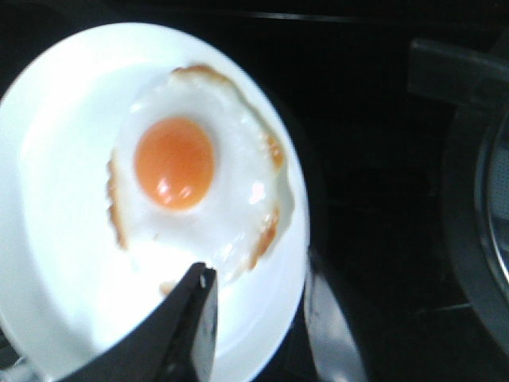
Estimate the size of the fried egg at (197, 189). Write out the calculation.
Physical span ≈ 9.9 cm
Opposite edges: (131, 106), (256, 263)
Span in the image = sqrt((256 - 131)^2 + (263 - 106)^2) = 201 px
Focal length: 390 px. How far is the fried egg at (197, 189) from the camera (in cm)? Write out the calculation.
Depth = focal length * physical span / span in the image = 390 * 9.9 / 201 = 19.2 cm
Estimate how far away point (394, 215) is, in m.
0.163
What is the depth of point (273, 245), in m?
0.167
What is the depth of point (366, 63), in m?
0.169
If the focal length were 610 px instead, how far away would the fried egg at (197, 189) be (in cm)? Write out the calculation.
Depth = focal length * physical span / span in the image = 610 * 9.9 / 201 = 30.0 cm
